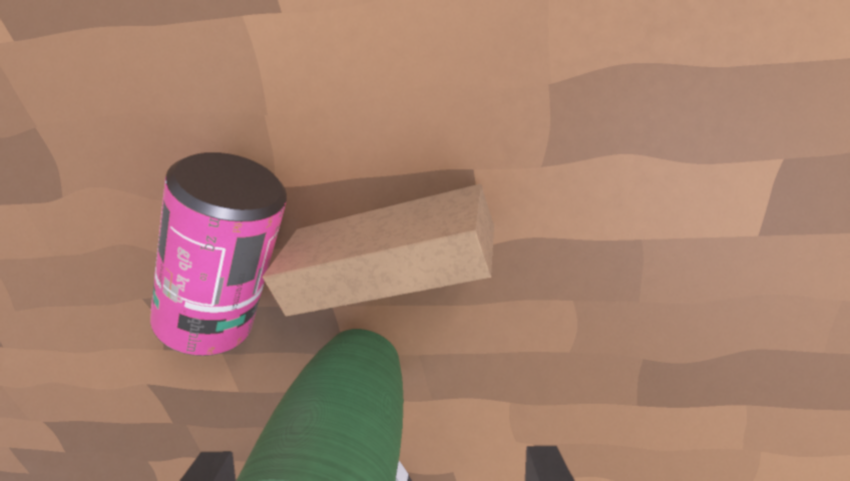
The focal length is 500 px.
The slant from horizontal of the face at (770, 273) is 0 degrees.
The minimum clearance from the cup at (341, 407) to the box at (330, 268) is 4.7 cm.
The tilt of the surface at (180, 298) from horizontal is 5 degrees.
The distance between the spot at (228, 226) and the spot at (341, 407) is 12.4 cm.
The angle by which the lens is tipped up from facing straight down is 33 degrees.
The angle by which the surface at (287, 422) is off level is 88 degrees.
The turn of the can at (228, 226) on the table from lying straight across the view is 68 degrees.
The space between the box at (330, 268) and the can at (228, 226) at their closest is 0.5 cm.
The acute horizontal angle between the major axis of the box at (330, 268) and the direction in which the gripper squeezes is 19 degrees.
